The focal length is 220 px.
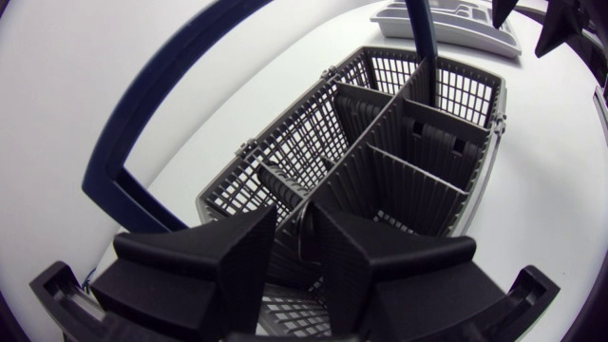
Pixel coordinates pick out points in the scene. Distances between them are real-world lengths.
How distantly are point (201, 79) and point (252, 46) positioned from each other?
6.99 inches

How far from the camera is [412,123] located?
145mm

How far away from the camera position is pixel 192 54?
0.048m

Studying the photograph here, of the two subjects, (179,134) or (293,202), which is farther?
(179,134)

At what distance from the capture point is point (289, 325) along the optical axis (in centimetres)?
8.6

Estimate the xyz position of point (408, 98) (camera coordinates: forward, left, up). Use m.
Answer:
(0.144, -0.086, 0.043)

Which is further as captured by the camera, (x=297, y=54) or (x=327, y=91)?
(x=297, y=54)

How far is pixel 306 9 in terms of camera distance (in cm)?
63.0

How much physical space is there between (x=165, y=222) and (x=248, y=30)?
602 millimetres

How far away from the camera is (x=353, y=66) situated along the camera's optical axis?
0.641ft

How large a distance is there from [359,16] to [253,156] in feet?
2.221

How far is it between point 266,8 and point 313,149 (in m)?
0.552

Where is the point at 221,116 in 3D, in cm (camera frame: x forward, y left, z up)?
(49.2, 17.6, 9.3)

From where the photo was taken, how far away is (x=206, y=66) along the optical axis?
48.7 cm

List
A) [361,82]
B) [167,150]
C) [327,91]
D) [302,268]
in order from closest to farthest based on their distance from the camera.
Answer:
[302,268] < [327,91] < [361,82] < [167,150]

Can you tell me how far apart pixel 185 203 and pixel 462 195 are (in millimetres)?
391

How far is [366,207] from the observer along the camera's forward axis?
16.4 centimetres

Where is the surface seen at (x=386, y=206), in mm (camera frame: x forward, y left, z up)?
(170, -78, -44)

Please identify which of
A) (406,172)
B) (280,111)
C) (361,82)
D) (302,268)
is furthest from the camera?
(280,111)

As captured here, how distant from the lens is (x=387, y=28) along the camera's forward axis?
0.399 m

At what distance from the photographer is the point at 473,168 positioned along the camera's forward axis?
0.366ft

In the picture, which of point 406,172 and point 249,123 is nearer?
point 406,172

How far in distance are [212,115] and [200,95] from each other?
66 millimetres
